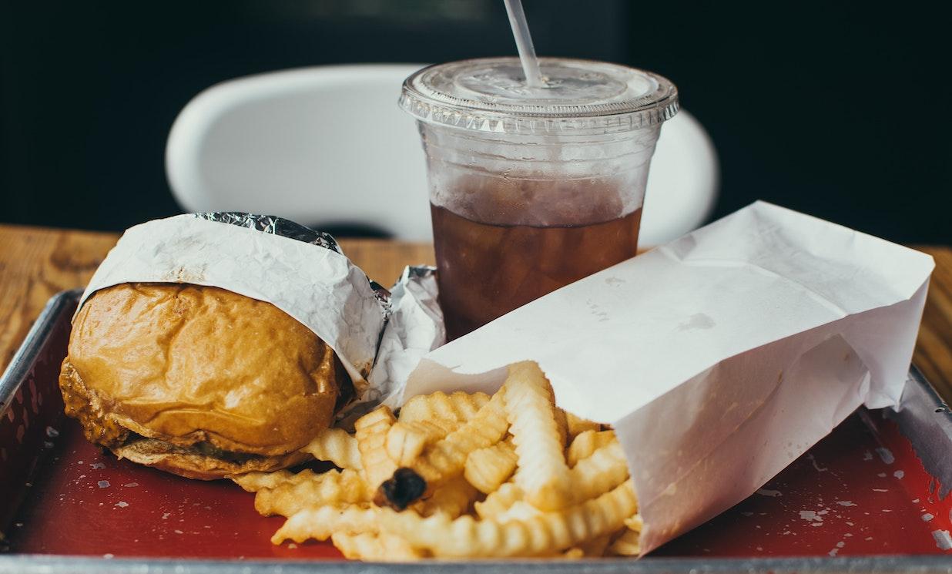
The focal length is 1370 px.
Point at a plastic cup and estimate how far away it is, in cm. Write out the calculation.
Position in the image: (531, 174)
Opposite edges: (447, 334), (608, 64)
Size in pixels = sqrt((608 - 447)**2 + (334 - 64)**2) = 314 px
Real size ~ 11.9 cm
Distance from the camera = focal length * real size / size in pixels = 1370 * 11.9 / 314 = 51.9 cm
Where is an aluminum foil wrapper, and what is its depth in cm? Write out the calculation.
Position in the image: (290, 287)
Opposite edges: (128, 229), (439, 344)
Size in pixels = sqrt((439 - 128)**2 + (344 - 229)**2) = 332 px
Real size ~ 11.7 cm
Distance from the camera = focal length * real size / size in pixels = 1370 * 11.7 / 332 = 48.3 cm
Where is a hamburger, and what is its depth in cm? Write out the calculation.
Position in the image: (199, 380)
Opposite edges: (65, 360), (336, 403)
Size in pixels = sqrt((336 - 65)**2 + (403 - 360)**2) = 274 px
Real size ~ 9.1 cm
Distance from the camera = focal length * real size / size in pixels = 1370 * 9.1 / 274 = 45.5 cm
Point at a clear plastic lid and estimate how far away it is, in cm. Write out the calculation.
Position in the image: (543, 105)
Opposite edges: (402, 93), (676, 99)
Size in pixels = sqrt((676 - 402)**2 + (99 - 93)**2) = 274 px
Real size ~ 10.2 cm
Distance from the camera = focal length * real size / size in pixels = 1370 * 10.2 / 274 = 51.0 cm
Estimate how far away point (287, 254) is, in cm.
48.2
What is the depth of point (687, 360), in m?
0.45
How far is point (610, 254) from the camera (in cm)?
52.6
